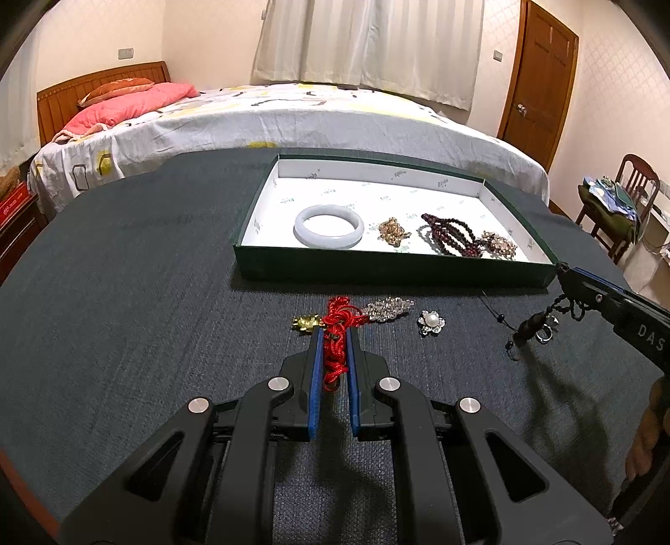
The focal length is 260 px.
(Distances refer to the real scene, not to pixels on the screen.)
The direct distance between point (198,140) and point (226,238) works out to 48.1 centimetres.
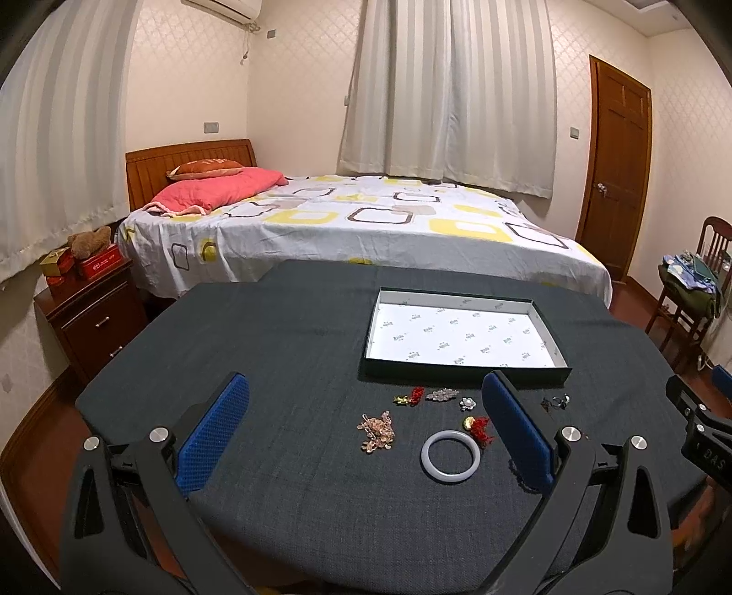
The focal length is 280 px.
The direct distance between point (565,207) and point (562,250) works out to 161.5 centimetres.
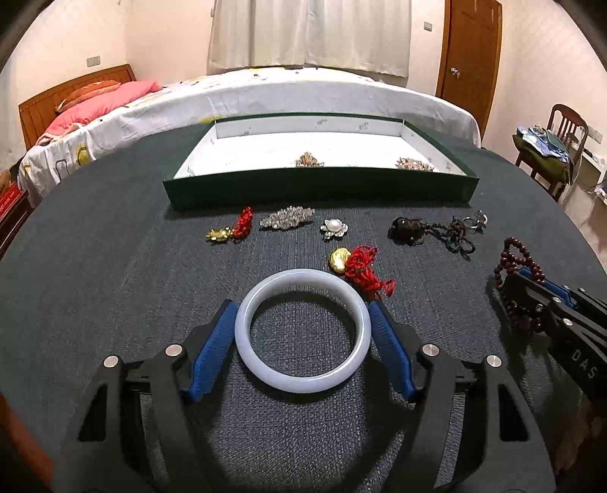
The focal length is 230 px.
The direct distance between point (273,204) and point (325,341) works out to 13.0 centimetres.
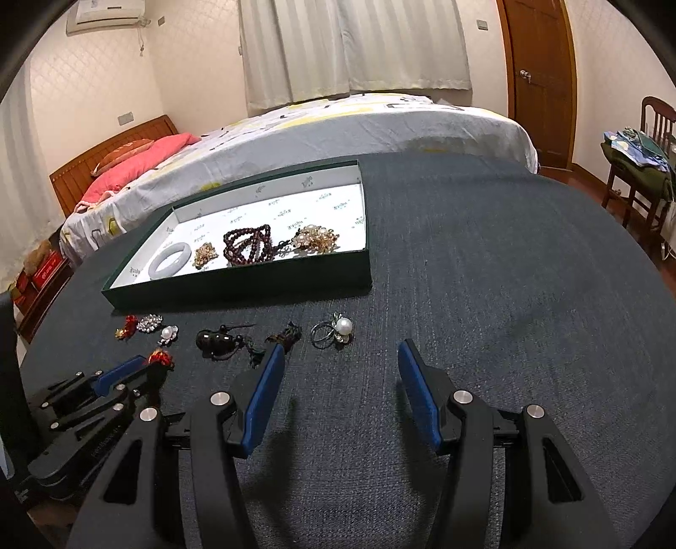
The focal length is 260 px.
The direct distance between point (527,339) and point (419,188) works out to 23.6 centimetres.
